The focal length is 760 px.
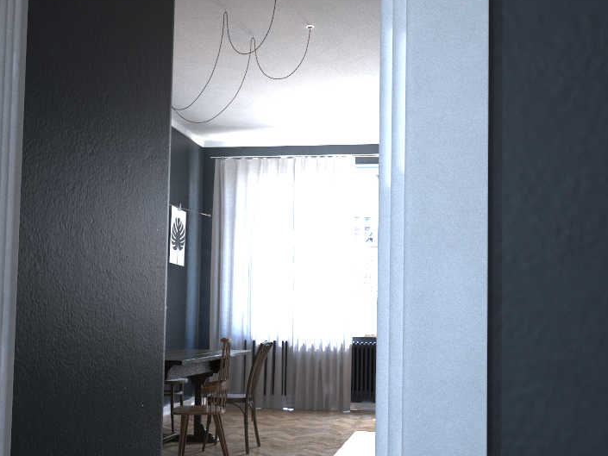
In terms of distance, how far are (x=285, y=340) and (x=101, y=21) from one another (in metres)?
6.19

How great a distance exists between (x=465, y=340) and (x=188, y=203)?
7940 mm

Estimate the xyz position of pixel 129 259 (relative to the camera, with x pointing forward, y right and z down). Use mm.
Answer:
(2652, -597, 108)

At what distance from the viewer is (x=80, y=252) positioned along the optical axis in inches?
91.1

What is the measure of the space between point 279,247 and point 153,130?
5.60 meters

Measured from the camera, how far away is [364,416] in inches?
302

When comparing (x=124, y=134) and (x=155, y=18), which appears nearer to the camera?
(x=124, y=134)

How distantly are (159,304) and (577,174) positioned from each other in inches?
93.4

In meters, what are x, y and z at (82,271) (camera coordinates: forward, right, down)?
(2.32, -0.66, 0.13)

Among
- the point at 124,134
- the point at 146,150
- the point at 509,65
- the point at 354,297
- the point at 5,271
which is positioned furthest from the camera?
the point at 354,297

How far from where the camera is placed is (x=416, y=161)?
0.69 m

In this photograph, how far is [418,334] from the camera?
0.67 meters

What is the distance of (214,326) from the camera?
8.51 m

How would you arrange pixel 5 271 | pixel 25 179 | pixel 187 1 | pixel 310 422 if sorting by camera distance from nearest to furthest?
pixel 5 271 → pixel 25 179 → pixel 187 1 → pixel 310 422

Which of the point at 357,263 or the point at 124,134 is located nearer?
the point at 124,134

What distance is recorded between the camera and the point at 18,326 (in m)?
1.98

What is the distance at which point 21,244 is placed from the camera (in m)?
2.00

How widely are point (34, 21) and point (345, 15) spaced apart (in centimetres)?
331

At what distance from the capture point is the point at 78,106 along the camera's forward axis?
2323 millimetres

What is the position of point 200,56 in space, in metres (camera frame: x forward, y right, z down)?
(6.03, -0.79, -1.32)

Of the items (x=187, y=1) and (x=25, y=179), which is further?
(x=187, y=1)

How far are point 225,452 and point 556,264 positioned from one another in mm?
4580

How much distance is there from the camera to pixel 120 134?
260cm
